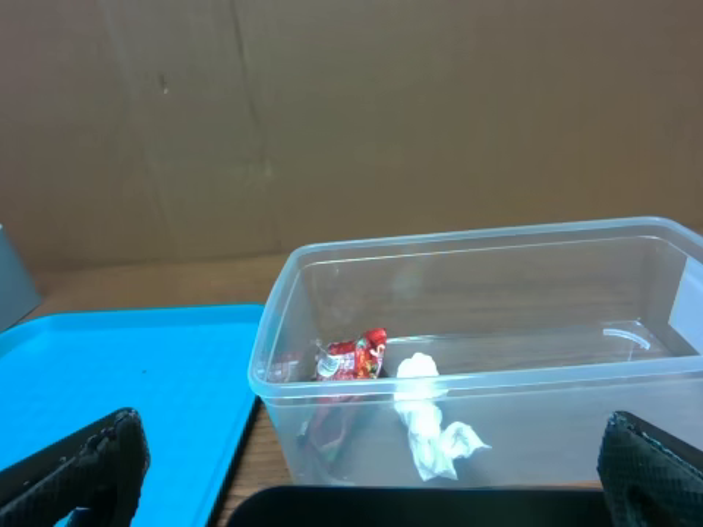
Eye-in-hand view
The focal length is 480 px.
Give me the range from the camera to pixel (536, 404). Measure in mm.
253 millimeters
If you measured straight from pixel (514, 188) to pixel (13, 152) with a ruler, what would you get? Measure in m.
0.639 meters
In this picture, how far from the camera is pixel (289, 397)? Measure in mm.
253 millimeters
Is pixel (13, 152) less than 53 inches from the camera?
Yes
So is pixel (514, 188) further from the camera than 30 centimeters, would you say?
Yes
